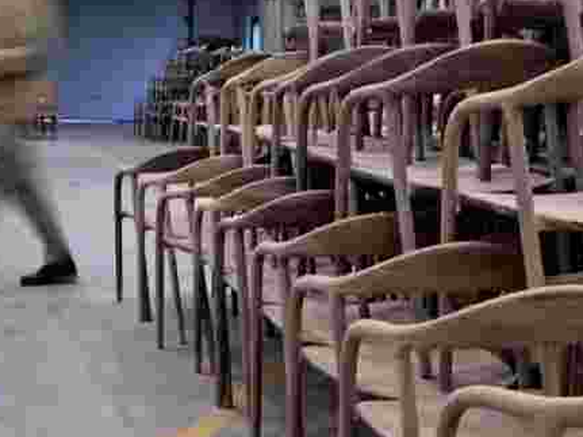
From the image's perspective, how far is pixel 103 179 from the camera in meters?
10.0

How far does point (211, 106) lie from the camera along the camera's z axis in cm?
465

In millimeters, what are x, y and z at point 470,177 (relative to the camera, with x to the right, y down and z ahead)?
(411, -93, 2369)

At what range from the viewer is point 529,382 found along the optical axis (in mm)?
2090

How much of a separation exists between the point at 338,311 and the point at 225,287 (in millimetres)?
1274

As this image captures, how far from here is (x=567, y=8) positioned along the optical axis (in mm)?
2024

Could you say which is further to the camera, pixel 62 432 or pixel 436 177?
pixel 62 432

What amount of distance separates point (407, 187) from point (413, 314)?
54cm

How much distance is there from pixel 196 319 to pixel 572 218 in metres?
2.16

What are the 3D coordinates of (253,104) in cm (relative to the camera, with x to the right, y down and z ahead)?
(-13, -39, 363)

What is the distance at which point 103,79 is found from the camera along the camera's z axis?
785 inches

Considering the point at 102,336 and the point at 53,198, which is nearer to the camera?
the point at 102,336

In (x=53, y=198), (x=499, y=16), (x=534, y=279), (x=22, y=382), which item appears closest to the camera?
(x=534, y=279)

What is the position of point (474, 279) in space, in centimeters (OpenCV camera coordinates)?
(33, 11, 187)

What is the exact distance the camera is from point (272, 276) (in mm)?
3669

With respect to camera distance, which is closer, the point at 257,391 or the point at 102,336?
the point at 257,391

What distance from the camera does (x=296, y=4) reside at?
9.82 m

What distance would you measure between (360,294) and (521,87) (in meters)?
0.46

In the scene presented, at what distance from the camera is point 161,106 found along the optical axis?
51.5ft

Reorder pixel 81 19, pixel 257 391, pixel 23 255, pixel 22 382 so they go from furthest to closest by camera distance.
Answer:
pixel 81 19, pixel 23 255, pixel 22 382, pixel 257 391

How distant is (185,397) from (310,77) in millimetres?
1280

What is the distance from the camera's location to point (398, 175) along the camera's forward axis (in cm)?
223

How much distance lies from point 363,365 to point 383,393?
7.8 inches
